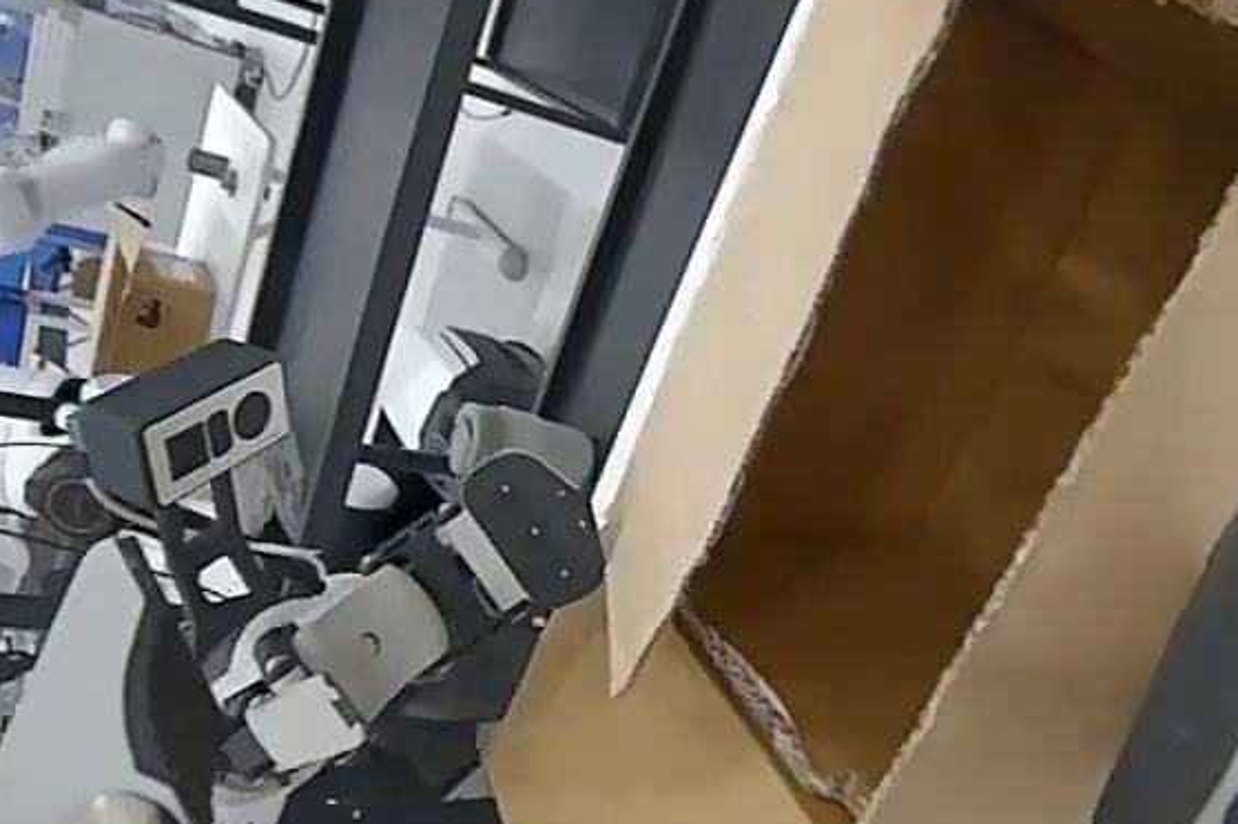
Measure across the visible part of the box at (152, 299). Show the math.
Actual size ≈ 20.5 cm
Edge pixels: (97, 294), (216, 305)
Apparent size = √((216 - 97)² + (305 - 294)²) = 120 px
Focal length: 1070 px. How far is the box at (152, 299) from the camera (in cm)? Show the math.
Distance = focal length · actual size / apparent size = 1070 · 20.5 / 120 = 182.8 cm
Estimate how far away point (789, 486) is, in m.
0.431
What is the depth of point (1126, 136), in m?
0.412
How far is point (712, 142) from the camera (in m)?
1.089
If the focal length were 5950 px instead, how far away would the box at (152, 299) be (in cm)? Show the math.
Distance = focal length · actual size / apparent size = 5950 · 20.5 / 120 = 1016.5 cm
